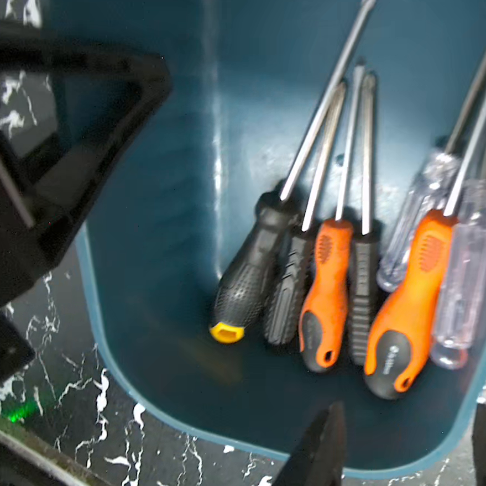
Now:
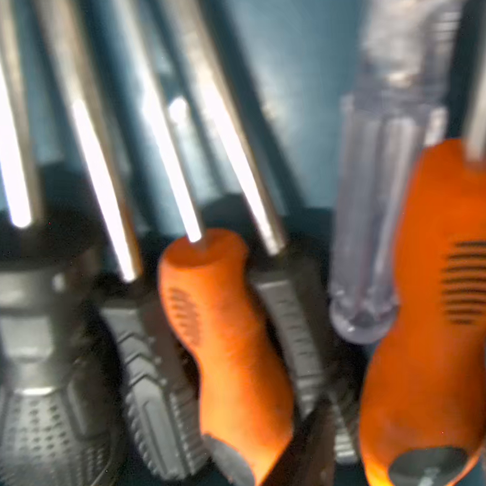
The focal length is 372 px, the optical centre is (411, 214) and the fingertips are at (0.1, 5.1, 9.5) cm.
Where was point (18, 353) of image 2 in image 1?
[260, 246]
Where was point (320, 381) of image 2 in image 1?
[364, 301]
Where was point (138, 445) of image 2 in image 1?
[268, 314]
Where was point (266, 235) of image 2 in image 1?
[363, 226]
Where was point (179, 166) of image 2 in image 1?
[343, 191]
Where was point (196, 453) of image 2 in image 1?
[290, 330]
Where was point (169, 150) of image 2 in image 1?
[347, 181]
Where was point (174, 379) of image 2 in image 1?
[300, 282]
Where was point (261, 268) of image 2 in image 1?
[358, 238]
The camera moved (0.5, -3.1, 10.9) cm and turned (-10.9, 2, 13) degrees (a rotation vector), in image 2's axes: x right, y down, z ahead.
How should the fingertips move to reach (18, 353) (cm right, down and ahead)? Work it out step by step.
Same point in image 1: (260, 246)
Lens distortion: small
With the camera's turn undone = (260, 246) rotated by (10.9, -2, -13) degrees = (249, 211)
Shift in x = 249 − 18 = 231 px
Pixels from centre = 249 − 411 = -162 px
Depth = (focal length × move right − pixels from centre × move ahead) ÷ shift = (372 × 0.5 − (-162) × 10.9) ÷ 231 = (186 − (-1765.8)) ÷ 231 = 1951.8 ÷ 231 = 8.4 cm
Right of the camera ≈ -8.9 cm
Down from the camera ≈ 2.9 cm
From the fingertips = (right, down, depth) − fingertips = (-8.9, 2.9, 8.4) − (0.1, 5.1, 9.5) = (-9.0, -2.2, -1.1) cm
Between the fingers? no
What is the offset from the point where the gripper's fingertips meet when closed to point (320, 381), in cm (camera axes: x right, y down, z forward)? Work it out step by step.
Same point in image 1: (364, 301)
Lens distortion: small
With the camera's turn undone = (364, 301) rotated by (10.9, -2, -13) degrees = (365, 239)
Shift in y = 239 − 381 = -142 px
Pixels from centre = 239 − 214 = 25 px
Depth = (focal length × move down − pixels from centre × move ahead) ÷ shift = (372 × (-3.1) − 25 × 10.9) ÷ (-142) = (-1153.2 − 272.5) ÷ (-142) = -1425.7 ÷ (-142) = 10.0 cm
Right of the camera ≈ -2.4 cm
Down from the camera ≈ 4.2 cm
From the fingertips = (right, down, depth) − fingertips = (-2.4, 4.2, 10.0) − (0.1, 5.1, 9.5) = (-2.5, -0.9, 0.5) cm
Between the fingers? maybe
